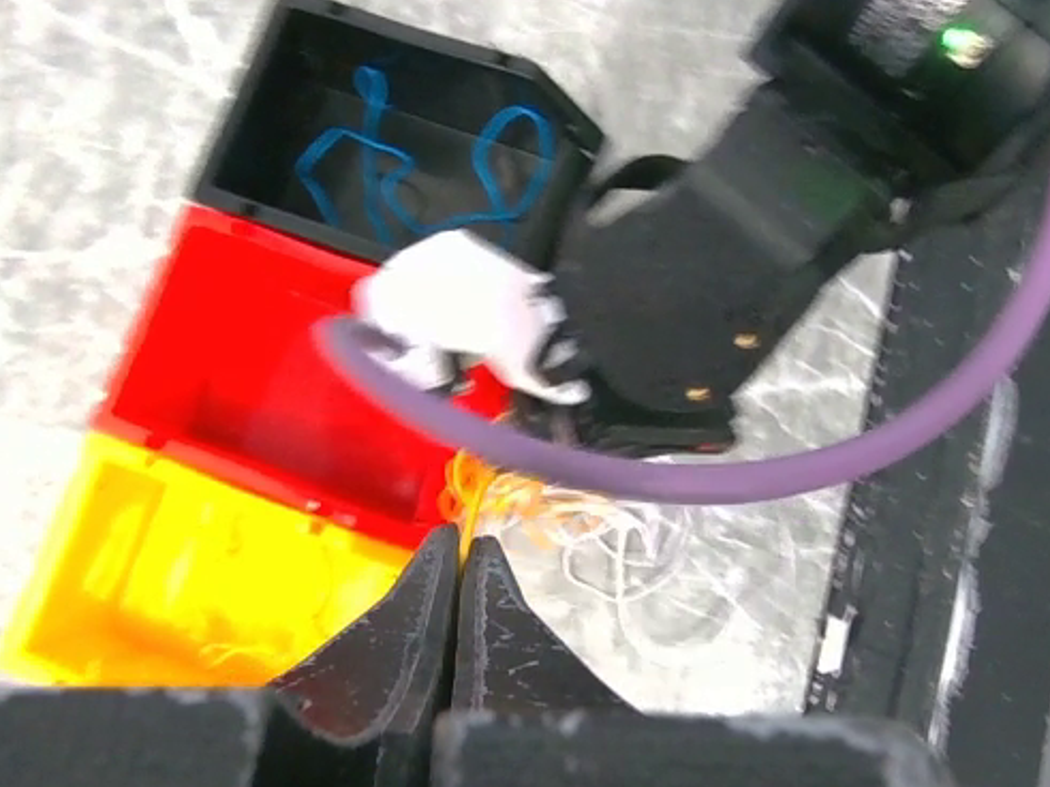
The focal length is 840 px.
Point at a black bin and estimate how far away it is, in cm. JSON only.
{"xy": [373, 135], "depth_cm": 48.4}
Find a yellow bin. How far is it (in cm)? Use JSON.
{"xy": [174, 576], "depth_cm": 46.3}
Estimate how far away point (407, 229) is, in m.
0.477
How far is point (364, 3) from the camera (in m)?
0.500
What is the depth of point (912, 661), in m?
0.434
